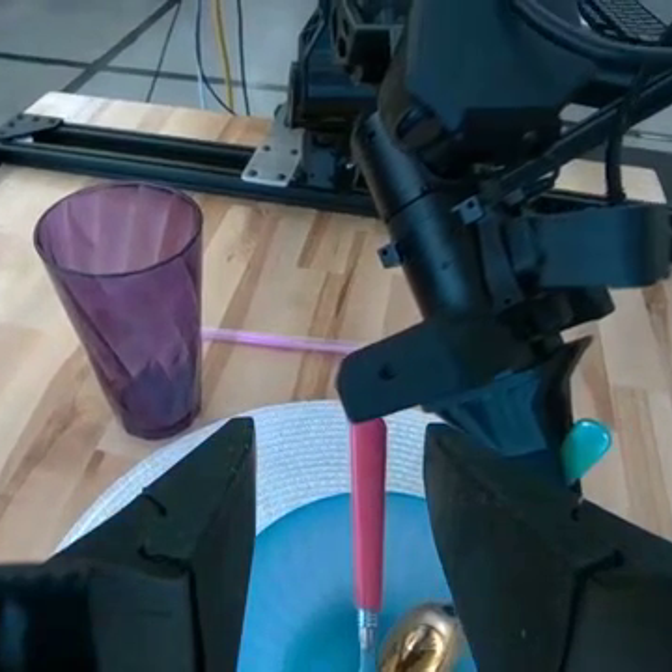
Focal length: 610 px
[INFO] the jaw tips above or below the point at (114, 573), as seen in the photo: above
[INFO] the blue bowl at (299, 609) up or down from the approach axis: down
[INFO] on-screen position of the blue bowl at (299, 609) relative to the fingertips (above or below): below
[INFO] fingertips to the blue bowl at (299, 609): 24.3 centimetres
